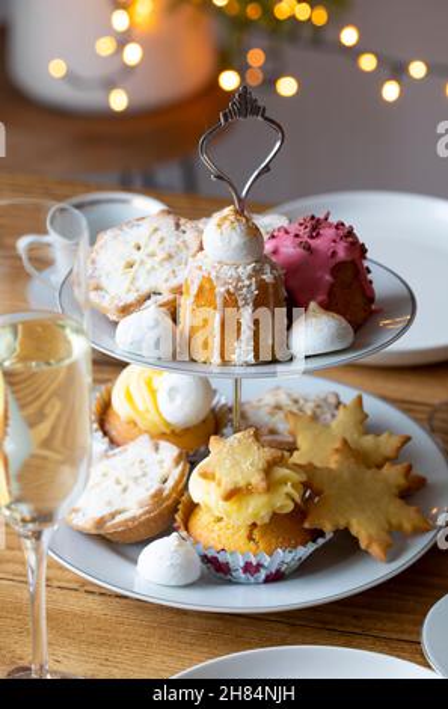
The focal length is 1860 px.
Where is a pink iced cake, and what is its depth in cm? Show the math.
Pixel: (325, 267)
Opposite edges: (284, 227), (370, 314)
Span in the image = √((370 - 284)² + (314 - 227)²) = 122 px
Physical span ≈ 7.1 cm
Depth = focal length × physical span / span in the image = 1860 × 7.1 / 122 = 108.2 cm
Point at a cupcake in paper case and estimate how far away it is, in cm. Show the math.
Pixel: (248, 512)
Opposite edges: (219, 438), (272, 580)
Span in the image = √((272 - 219)² + (580 - 438)²) = 152 px
Physical span ≈ 8.6 cm
Depth = focal length × physical span / span in the image = 1860 × 8.6 / 152 = 105.2 cm
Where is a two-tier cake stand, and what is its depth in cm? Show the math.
Pixel: (367, 337)
Opposite edges: (68, 279), (400, 337)
Span in the image = √((400 - 68)² + (337 - 279)²) = 337 px
Physical span ≈ 19.6 cm
Depth = focal length × physical span / span in the image = 1860 × 19.6 / 337 = 108.2 cm
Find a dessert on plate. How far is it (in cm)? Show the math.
Pixel: (233, 294)
Opposite edges: (231, 207), (234, 364)
Span in the image = √((234 - 231)² + (364 - 207)²) = 157 px
Physical span ≈ 8.7 cm
Depth = focal length × physical span / span in the image = 1860 × 8.7 / 157 = 103.1 cm
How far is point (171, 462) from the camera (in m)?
1.12
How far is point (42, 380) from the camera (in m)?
0.89
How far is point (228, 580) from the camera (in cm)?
108.0
